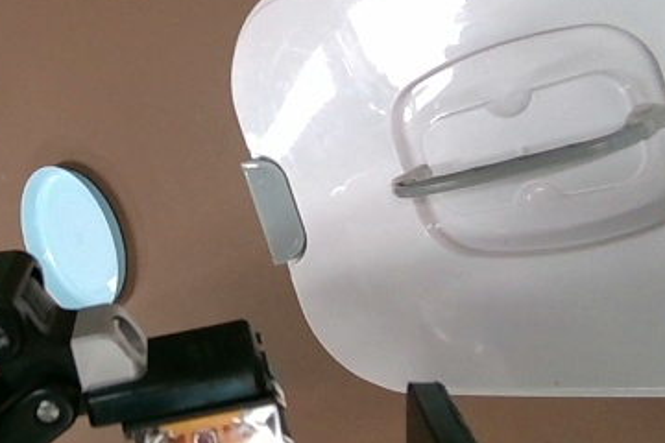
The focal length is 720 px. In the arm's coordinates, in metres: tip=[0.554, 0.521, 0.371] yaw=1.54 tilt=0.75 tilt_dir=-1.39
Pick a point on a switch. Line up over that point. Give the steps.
Switch: pixel (276, 211)
Where the gripper would land: (537, 175)
Offset right in the image: about -0.145 m
Offset up in the image: about -0.050 m
Image right, in the arm's axes = (cos(yaw), sin(yaw)) = (cos(1.54), sin(1.54)) = (0.031, 1.000)
Image up, in the arm's axes = (-sin(yaw), cos(yaw)) = (-1.000, 0.031)
Move = offset right * image right + offset up * image up = -0.145 * (0.031, 1.000) + (-0.050) * (-1.000, 0.031) = (0.046, -0.147) m
New position = tip + move = (0.554, 0.521) + (0.046, -0.147) = (0.600, 0.374) m
Distance to move = sqrt(0.046^2 + (-0.147)^2) = 0.154 m
Lined up before the move (within 0.02 m)? 0.154 >= 0.02, so no
